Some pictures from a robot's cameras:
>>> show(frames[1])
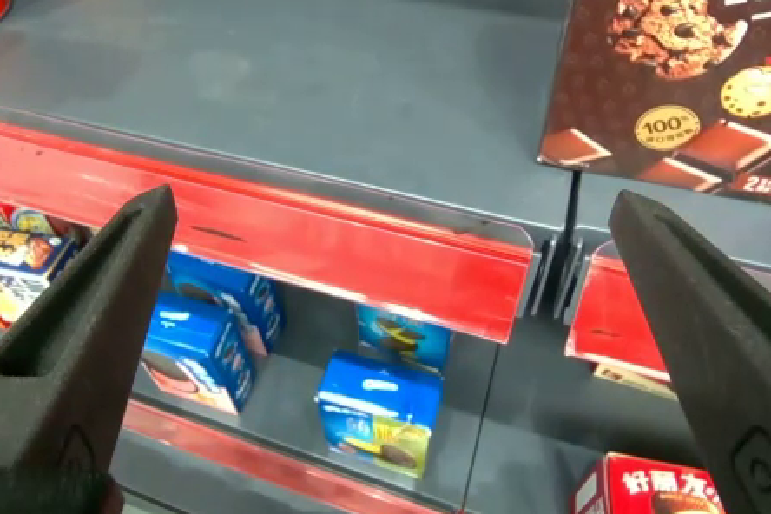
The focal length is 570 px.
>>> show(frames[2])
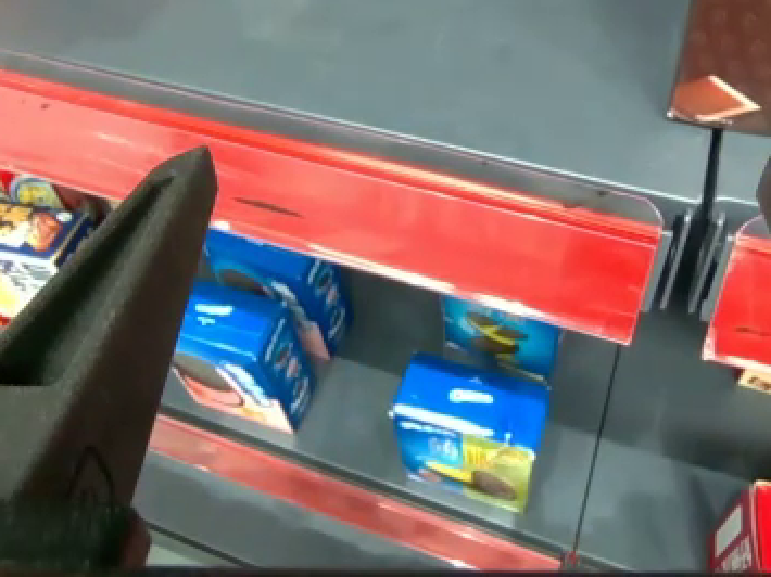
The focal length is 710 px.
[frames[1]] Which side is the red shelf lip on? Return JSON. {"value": "left"}
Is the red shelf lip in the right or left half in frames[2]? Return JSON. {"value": "left"}
